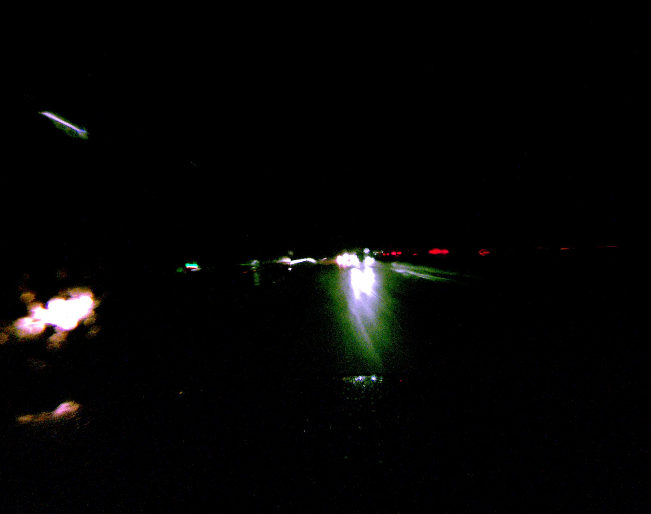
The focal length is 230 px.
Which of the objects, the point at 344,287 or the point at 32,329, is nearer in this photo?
the point at 32,329

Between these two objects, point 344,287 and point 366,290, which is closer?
point 366,290

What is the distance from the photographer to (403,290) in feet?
34.7

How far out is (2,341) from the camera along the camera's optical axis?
3026 millimetres

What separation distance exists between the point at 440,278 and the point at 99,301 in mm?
14838

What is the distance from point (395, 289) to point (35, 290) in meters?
10.7

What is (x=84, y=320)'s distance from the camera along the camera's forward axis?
10.4ft

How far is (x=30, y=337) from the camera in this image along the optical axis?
9.93 feet

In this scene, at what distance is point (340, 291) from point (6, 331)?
9.20 metres

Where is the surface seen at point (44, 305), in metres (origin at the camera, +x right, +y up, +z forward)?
(-3.65, -0.59, 2.96)

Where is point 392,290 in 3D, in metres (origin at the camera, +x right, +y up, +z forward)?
(3.07, -1.43, 10.72)

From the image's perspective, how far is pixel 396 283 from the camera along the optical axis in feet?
43.4

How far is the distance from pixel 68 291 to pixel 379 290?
9.84 m

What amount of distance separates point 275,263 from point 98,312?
10.2 metres

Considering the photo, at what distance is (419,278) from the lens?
14.8 m

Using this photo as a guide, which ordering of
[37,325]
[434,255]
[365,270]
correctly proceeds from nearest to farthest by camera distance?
[37,325] → [434,255] → [365,270]

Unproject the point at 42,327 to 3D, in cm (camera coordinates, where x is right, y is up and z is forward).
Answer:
(-368, -88, 296)

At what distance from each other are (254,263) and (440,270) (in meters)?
11.2

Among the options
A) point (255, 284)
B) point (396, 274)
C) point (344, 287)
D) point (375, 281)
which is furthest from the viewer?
point (396, 274)

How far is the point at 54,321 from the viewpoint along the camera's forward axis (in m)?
2.98

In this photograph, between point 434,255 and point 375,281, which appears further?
point 434,255

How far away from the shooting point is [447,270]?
13403mm

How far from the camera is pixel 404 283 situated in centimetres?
1264
